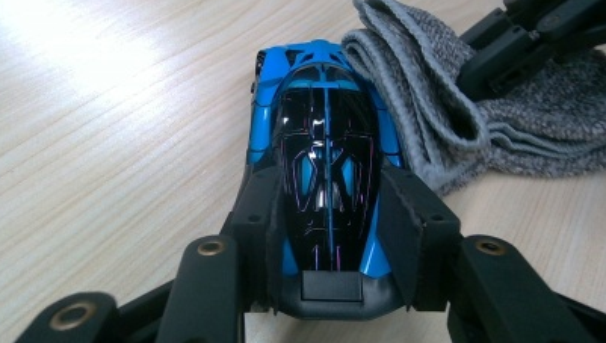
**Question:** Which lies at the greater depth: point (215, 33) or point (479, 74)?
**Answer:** point (215, 33)

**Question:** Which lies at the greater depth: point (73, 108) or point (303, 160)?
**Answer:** point (73, 108)

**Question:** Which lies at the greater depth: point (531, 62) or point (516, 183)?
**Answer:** point (516, 183)

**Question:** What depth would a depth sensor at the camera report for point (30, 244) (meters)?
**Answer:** 0.130

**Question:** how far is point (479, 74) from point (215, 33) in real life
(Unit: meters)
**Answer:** 0.162

